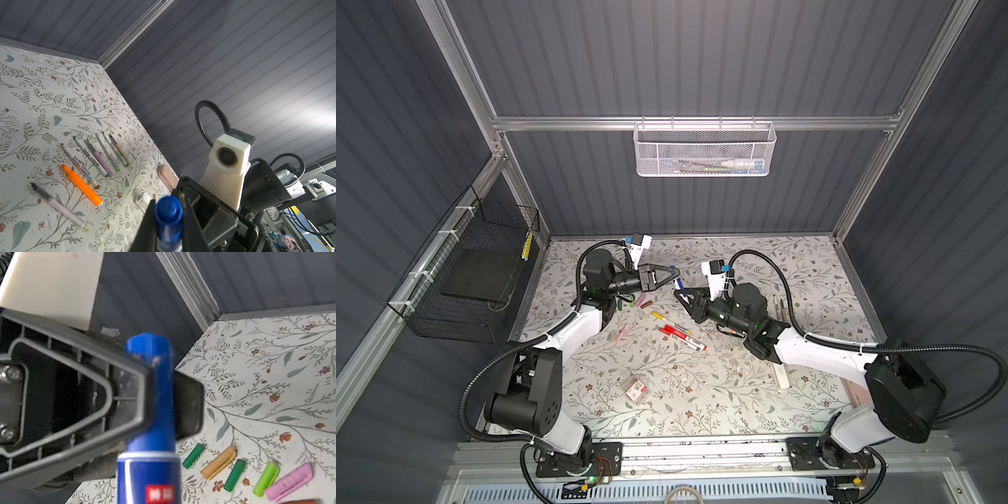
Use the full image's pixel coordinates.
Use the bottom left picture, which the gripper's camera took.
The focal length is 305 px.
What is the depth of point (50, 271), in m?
0.14
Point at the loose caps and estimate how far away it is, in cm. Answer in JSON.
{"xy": [290, 482], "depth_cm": 33.7}
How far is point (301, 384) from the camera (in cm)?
43.4
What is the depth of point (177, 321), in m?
0.76
